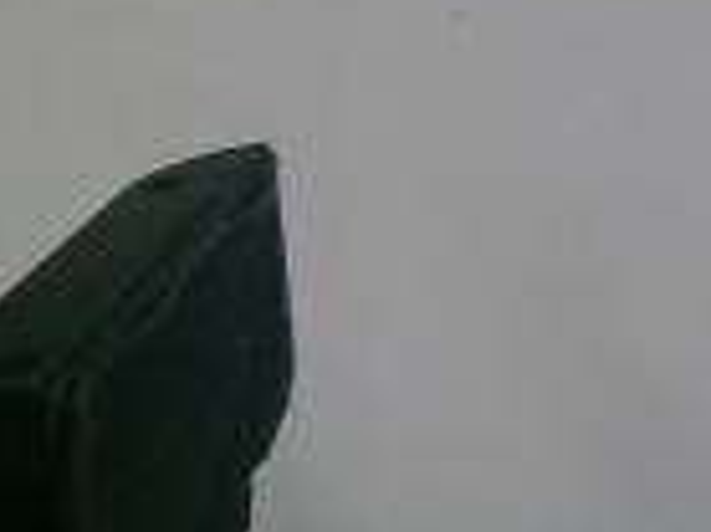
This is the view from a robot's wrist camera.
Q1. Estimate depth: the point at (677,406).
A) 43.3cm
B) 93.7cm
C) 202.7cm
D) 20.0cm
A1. D

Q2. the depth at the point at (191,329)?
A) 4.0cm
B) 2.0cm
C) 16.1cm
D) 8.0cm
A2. D

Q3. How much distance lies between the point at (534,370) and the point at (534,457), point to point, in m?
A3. 0.017m

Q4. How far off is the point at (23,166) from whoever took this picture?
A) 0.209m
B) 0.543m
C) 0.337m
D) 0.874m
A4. A

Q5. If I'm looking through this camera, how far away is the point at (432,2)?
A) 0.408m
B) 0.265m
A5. B

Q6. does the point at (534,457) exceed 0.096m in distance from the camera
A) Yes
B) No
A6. A

